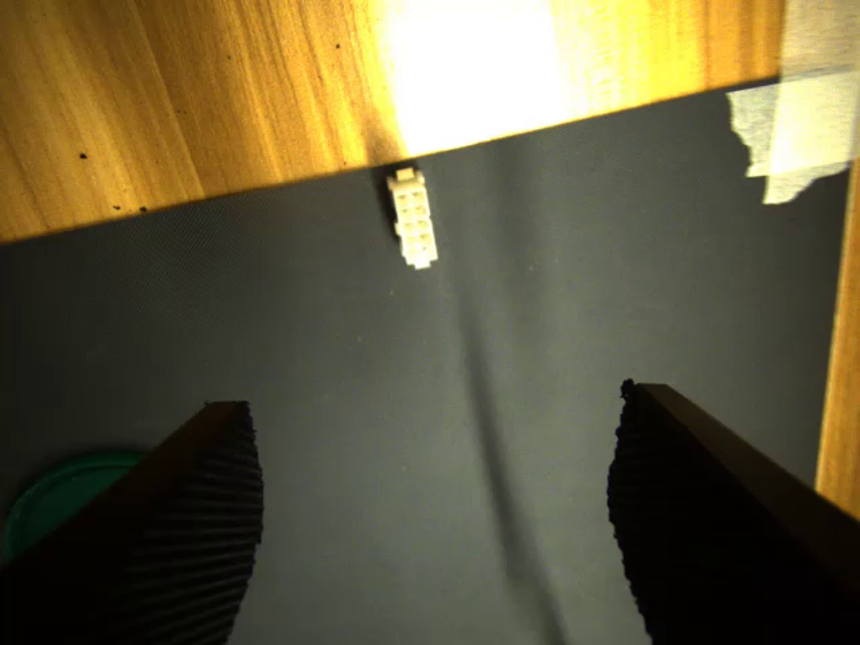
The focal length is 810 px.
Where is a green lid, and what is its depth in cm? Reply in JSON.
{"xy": [70, 484], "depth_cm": 29.1}
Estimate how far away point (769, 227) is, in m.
0.293
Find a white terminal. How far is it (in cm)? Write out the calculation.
Position in the image: (413, 227)
Endpoints: (403, 170), (421, 268)
Apparent span = sqrt((421 - 403)^2 + (268 - 170)^2) = 100 px
True span: about 3.3 cm
Depth = focal length * true span / apparent span = 810 * 3.3 / 100 = 26.7 cm
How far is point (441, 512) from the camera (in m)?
0.323
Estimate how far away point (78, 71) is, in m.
0.241
